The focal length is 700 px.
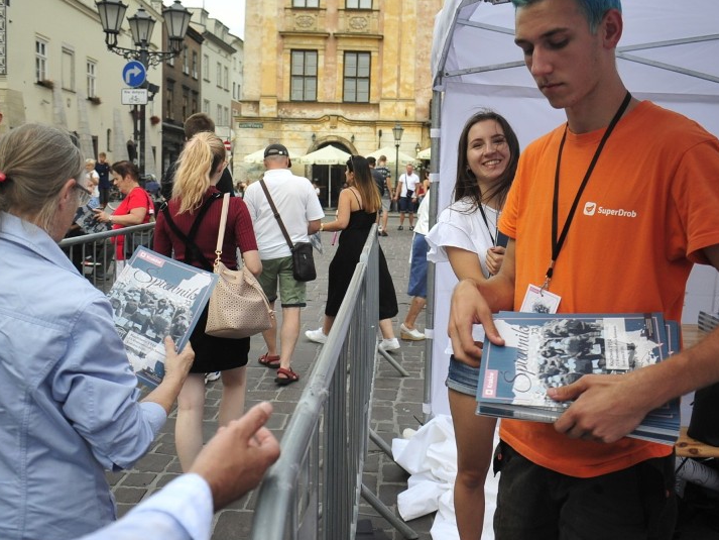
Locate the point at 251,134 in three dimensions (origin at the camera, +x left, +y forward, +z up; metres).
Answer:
(5.59, 36.27, 7.01)

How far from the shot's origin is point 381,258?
7.06m

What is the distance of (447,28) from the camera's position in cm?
384

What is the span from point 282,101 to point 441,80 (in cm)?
3280

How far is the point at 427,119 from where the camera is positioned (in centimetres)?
3522

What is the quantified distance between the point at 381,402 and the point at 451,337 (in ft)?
13.0

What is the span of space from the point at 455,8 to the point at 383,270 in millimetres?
3799

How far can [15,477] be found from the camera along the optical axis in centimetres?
179

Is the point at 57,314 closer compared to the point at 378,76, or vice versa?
the point at 57,314

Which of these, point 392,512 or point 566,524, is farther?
point 392,512

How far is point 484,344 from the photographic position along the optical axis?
172cm

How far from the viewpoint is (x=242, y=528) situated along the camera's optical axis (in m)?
3.58

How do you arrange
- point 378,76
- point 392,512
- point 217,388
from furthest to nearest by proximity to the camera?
point 378,76
point 217,388
point 392,512

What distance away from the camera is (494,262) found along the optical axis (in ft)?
10.00

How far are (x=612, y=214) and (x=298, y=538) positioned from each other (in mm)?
1040

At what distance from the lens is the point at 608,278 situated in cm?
170

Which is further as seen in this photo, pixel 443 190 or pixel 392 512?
pixel 443 190

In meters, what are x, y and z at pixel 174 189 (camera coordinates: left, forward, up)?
(1.08, 4.09, 0.47)

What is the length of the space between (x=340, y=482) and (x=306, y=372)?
13.9ft

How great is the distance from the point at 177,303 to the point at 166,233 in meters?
1.21

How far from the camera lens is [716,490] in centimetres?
371

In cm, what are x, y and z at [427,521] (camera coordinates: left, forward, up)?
(-37, 383, -138)

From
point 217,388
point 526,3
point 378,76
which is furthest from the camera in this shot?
point 378,76
